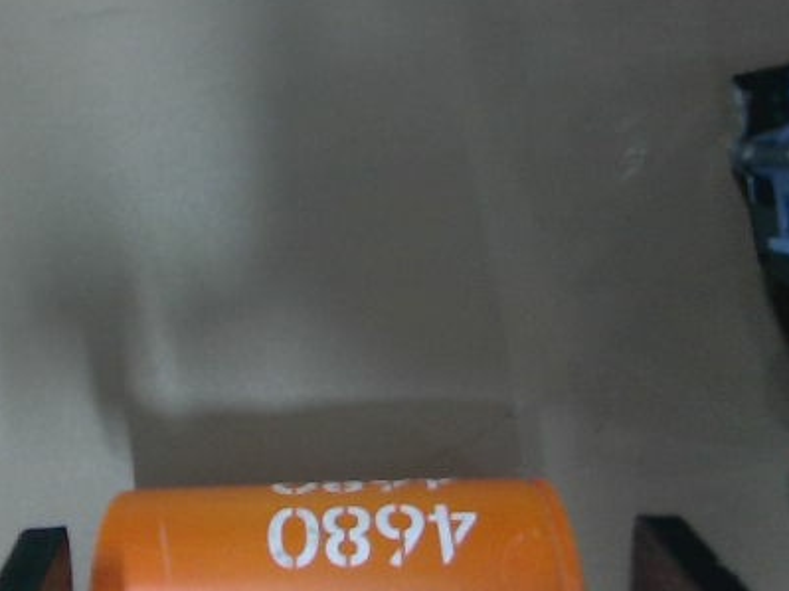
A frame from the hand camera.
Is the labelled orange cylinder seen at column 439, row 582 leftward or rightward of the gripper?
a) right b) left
a

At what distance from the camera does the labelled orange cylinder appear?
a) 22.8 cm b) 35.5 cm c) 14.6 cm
c

